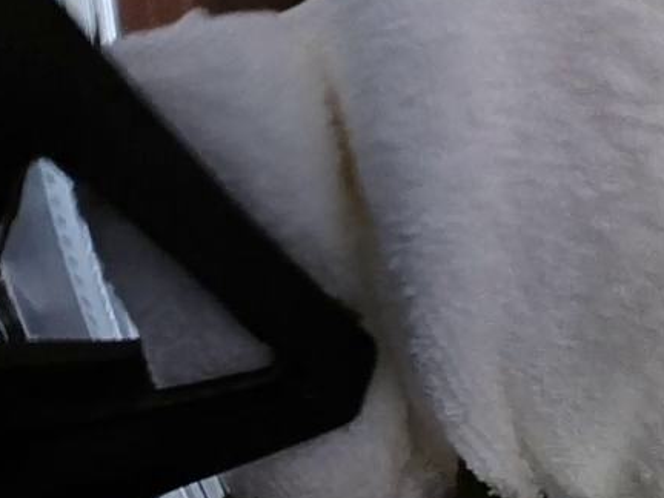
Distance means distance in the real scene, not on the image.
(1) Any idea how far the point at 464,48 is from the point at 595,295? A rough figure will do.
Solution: 4 cm
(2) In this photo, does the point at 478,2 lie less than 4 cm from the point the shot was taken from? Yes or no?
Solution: No
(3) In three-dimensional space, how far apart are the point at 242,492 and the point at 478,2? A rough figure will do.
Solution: 8 cm
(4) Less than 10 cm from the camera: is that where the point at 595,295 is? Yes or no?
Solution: Yes
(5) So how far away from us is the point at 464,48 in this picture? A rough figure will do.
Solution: 6 cm
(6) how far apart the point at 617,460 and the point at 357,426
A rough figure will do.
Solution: 4 cm
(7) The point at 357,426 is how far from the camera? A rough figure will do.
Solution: 8 cm
